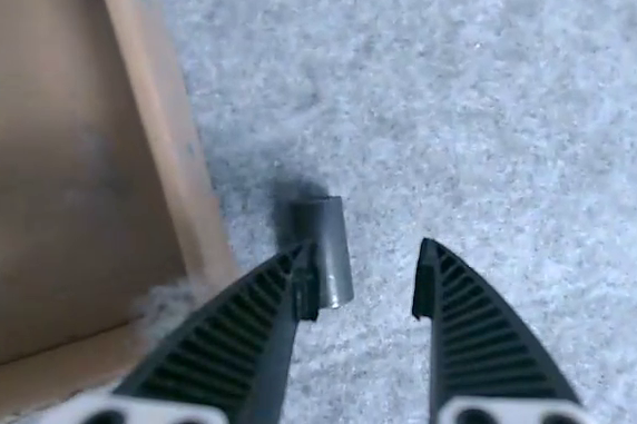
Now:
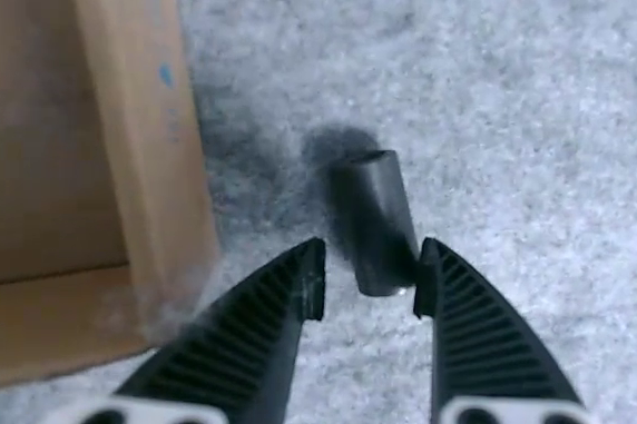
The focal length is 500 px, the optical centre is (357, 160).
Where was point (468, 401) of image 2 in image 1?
on the gripper
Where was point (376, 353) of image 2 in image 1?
hidden
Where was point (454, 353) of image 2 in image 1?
on the gripper
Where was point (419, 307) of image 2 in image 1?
on the gripper
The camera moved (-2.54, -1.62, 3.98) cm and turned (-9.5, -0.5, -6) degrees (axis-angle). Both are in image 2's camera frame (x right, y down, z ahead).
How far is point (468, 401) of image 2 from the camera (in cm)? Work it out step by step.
Match in image 1: it moves with the camera, so can't triangulate
Estimated depth ≈ 7.7 cm
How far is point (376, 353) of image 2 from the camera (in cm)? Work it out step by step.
Match in image 1: hidden, so can't triangulate
Estimated depth ≈ 15.6 cm
